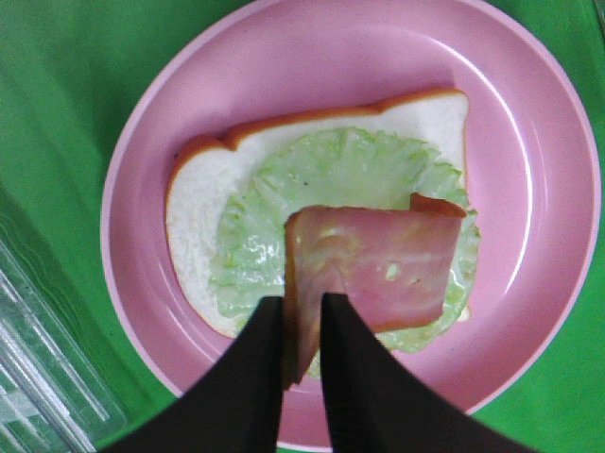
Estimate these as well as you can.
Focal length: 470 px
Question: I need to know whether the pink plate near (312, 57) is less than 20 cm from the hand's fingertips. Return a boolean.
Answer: True

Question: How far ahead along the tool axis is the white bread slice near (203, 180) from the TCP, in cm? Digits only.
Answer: 7.8

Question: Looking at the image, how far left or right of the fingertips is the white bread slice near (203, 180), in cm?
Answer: left 3.8

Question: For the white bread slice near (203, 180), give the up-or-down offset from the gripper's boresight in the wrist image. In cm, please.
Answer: up 1.5

